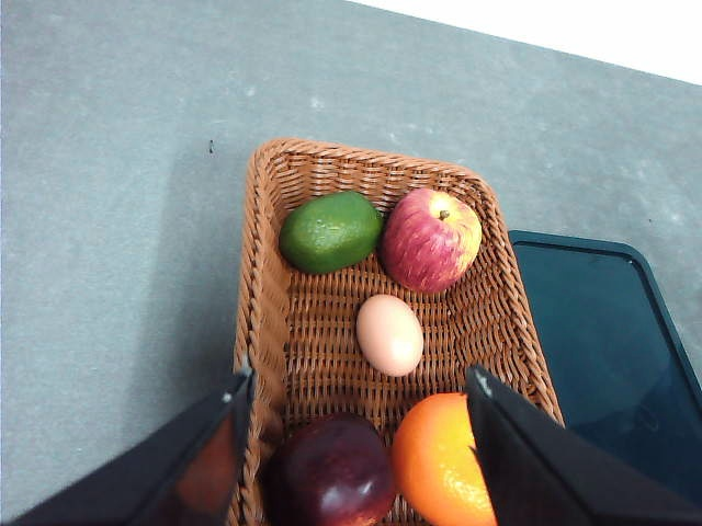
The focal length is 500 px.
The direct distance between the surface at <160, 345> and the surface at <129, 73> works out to 0.27 metres.
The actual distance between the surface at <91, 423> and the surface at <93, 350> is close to 0.05 metres.
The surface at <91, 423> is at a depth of 0.29 metres.
